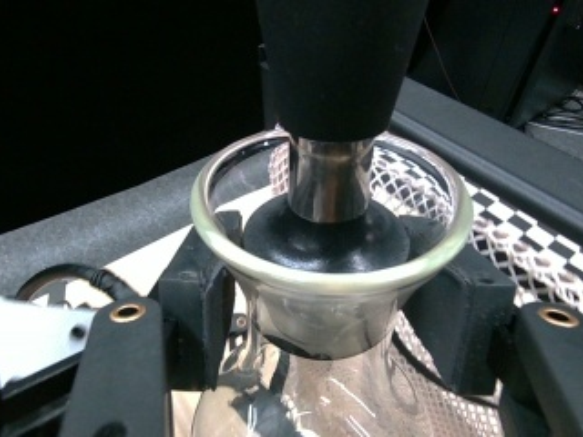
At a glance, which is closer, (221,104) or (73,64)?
(73,64)

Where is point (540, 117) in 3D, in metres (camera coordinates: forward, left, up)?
(1.741, -1.082, 0.441)

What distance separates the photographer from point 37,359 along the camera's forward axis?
0.382ft

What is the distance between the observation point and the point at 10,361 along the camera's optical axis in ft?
0.373

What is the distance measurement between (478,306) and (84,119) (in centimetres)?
126.4

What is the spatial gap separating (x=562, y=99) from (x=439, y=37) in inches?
27.04

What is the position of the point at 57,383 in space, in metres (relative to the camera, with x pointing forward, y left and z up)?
(0.093, 0.056, -0.040)

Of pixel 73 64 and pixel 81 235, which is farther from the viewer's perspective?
pixel 81 235

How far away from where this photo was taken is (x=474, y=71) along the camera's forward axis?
4.880ft

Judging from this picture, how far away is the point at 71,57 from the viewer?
1.011m

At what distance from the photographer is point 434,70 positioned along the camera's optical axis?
1597 mm

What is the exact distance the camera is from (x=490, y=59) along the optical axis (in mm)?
1422

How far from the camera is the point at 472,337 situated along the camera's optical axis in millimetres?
75

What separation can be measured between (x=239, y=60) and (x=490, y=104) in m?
0.953

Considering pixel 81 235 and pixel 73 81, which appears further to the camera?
pixel 81 235

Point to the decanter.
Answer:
(332,274)

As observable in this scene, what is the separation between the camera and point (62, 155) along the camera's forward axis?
3.799 feet

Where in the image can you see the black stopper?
[334,82]

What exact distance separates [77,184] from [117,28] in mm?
505
